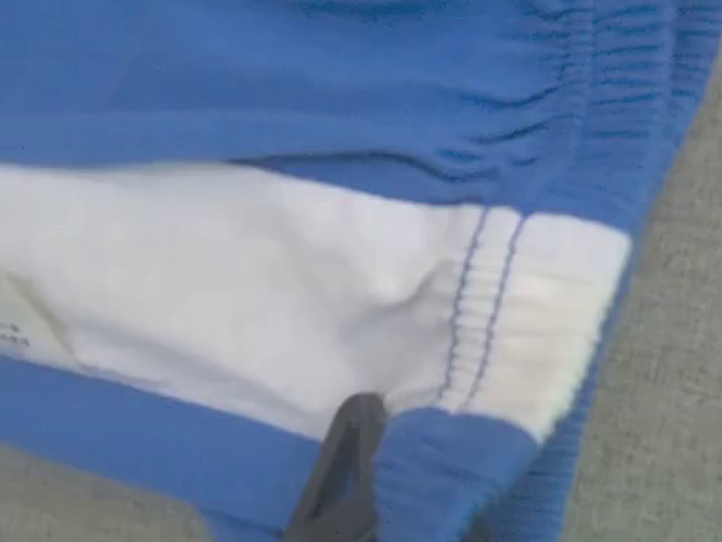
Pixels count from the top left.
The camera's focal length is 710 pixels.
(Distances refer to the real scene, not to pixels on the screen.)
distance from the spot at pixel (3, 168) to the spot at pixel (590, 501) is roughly 0.126m
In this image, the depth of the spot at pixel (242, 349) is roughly 0.124m.
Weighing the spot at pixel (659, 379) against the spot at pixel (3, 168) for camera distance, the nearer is the spot at pixel (659, 379).
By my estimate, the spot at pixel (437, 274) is 0.115m from the camera.
